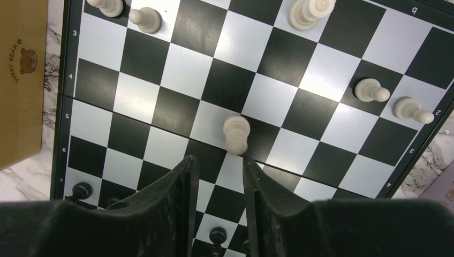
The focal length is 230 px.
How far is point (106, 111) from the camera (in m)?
0.182
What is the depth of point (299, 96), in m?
0.166
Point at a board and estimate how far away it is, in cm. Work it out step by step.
Location: (155, 88)
Edge pixels: (57, 128), (437, 128)
Size in pixels = 437 - 57 = 380 px
True size ≈ 29.4 cm
Distance from the camera = focal length · true size / size in pixels = 230 · 29.4 / 380 = 17.8 cm
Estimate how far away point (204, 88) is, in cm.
16.9
